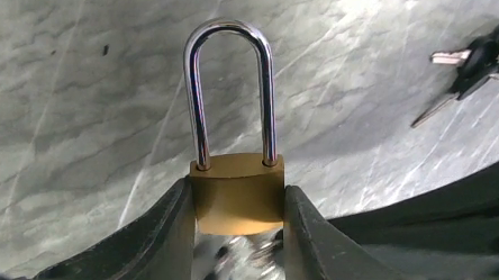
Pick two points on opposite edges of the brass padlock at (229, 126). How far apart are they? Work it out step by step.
Physical size ≈ 2.4 cm
Endpoints: (192, 129), (274, 124)
Size in pixels = √((274 - 192)² + (129 - 124)²) = 82 px
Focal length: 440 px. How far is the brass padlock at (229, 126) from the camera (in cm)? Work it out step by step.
Distance from the camera = focal length × physical size / size in pixels = 440 × 2.4 / 82 = 12.9 cm
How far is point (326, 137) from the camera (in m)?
0.221
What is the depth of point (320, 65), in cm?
18.7
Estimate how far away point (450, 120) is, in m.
0.308
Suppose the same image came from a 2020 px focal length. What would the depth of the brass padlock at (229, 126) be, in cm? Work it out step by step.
Distance from the camera = focal length × physical size / size in pixels = 2020 × 2.4 / 82 = 59.1 cm
